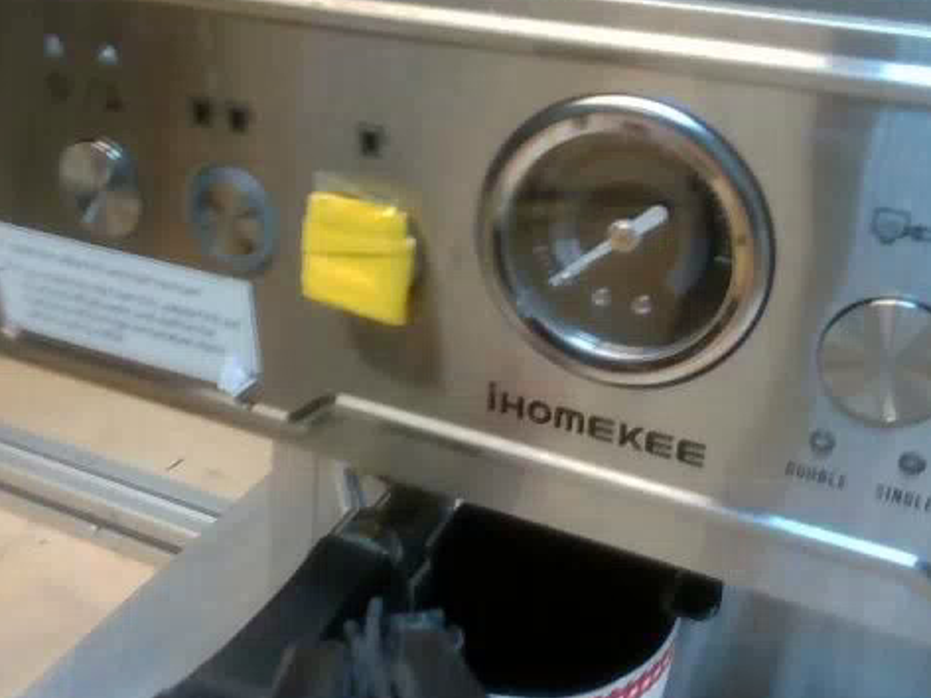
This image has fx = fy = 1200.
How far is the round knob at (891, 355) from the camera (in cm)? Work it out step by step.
True size ≈ 2.1 cm
Edge pixels: (891, 298), (891, 426)
Size in pixels = 426 − 298 = 128 px
Depth = focal length × true size ÷ size in pixels = 1200 × 2.1 ÷ 128 = 19.7 cm
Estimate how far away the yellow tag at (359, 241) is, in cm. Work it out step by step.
True size ≈ 2.2 cm
Edge pixels: (352, 316), (365, 194)
Size in pixels = √((365 − 352)² + (316 − 194)²) = 123 px
Depth = focal length × true size ÷ size in pixels = 1200 × 2.2 ÷ 123 = 21.5 cm
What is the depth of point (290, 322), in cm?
23.5
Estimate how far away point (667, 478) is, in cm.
21.2
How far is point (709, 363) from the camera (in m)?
0.20
